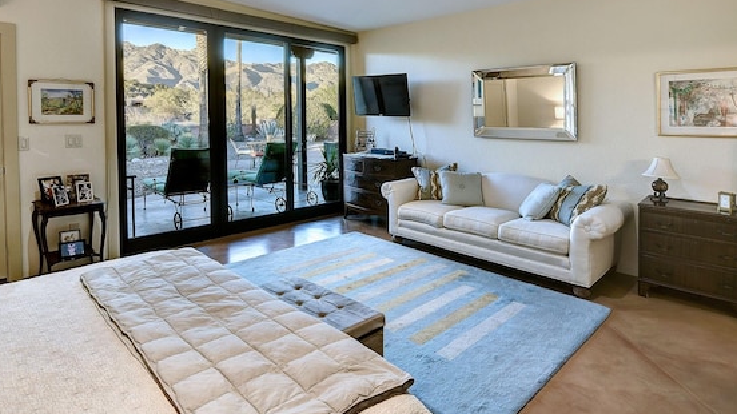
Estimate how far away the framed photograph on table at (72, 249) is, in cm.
374.8
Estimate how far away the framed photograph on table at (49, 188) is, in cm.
370.1
